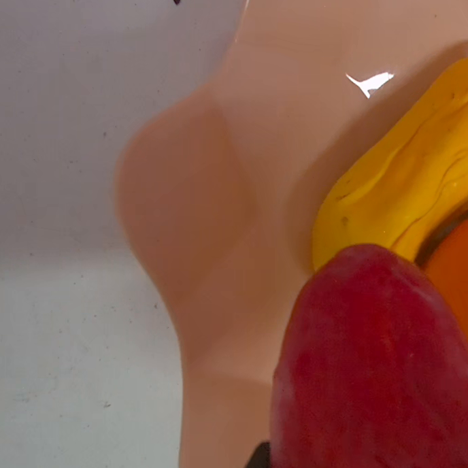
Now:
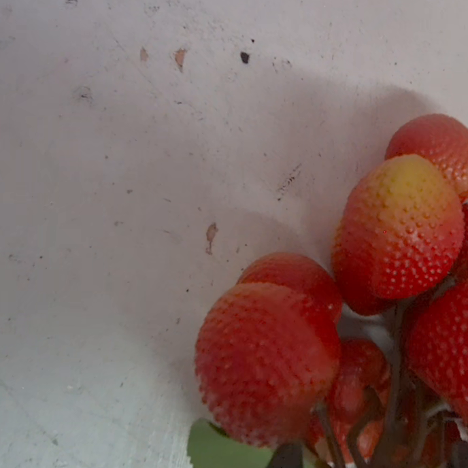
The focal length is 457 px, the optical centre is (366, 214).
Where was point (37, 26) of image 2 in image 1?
out of view
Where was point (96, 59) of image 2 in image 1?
out of view
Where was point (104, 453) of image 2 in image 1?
out of view
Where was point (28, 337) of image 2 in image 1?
out of view
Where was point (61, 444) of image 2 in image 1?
out of view
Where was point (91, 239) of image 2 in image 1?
out of view
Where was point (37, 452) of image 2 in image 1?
out of view
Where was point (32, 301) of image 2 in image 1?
out of view
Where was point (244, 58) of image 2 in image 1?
out of view
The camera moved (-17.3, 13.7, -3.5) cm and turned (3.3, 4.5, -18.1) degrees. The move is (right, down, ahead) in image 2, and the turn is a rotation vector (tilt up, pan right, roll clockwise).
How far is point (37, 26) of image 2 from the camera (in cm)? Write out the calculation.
Match in image 1: out of view, so can't triangulate
Depth by eye ≈ 15.8 cm
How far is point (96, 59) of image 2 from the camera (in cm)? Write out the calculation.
Match in image 1: out of view, so can't triangulate
Depth by eye ≈ 16.3 cm
